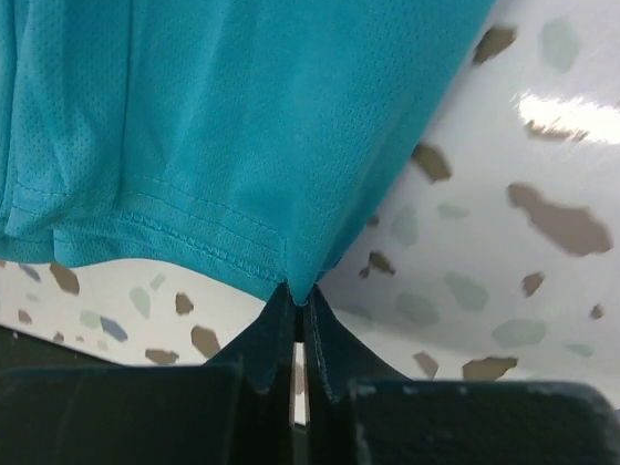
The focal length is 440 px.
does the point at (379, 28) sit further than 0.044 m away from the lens yep
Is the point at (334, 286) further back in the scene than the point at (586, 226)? yep
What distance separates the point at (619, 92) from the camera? 0.097 m
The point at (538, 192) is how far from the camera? 0.113 m
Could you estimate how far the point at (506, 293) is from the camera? 0.131 m
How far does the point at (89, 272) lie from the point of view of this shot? 0.185 m
